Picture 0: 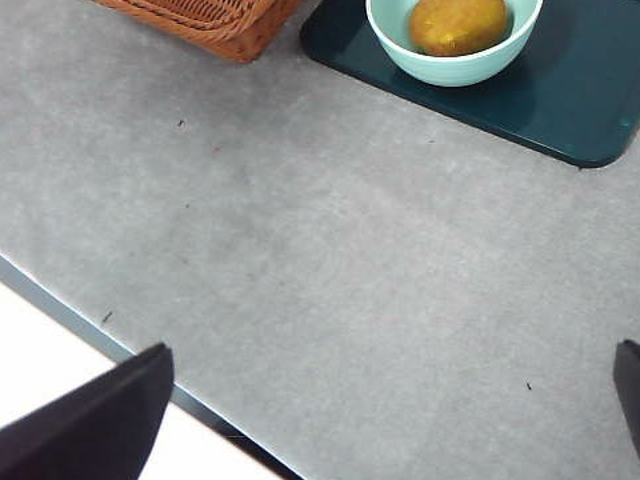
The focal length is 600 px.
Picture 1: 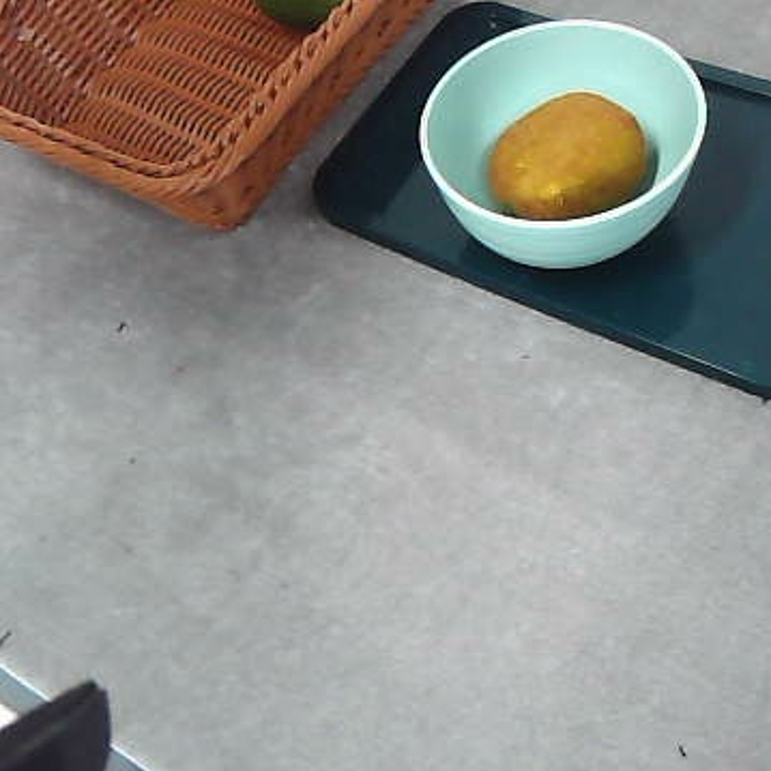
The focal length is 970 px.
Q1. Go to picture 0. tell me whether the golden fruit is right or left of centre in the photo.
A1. right

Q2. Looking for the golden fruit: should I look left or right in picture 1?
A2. right

